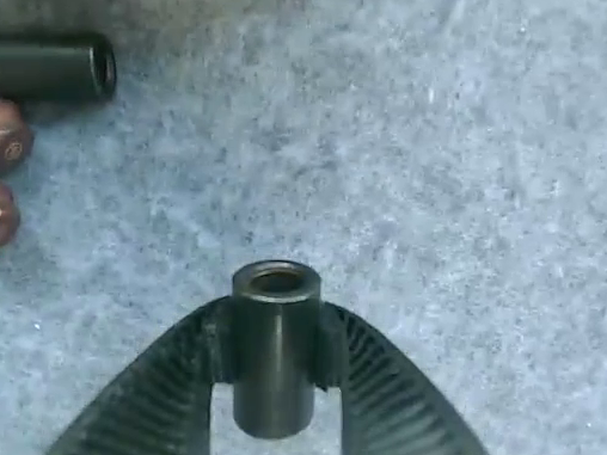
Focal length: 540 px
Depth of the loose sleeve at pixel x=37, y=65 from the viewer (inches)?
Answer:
5.8 in
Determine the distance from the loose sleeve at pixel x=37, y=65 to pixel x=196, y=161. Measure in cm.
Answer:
4.7 cm
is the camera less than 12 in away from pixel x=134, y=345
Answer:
Yes
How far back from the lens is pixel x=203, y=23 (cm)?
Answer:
16.1 cm
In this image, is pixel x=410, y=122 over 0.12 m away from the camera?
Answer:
Yes
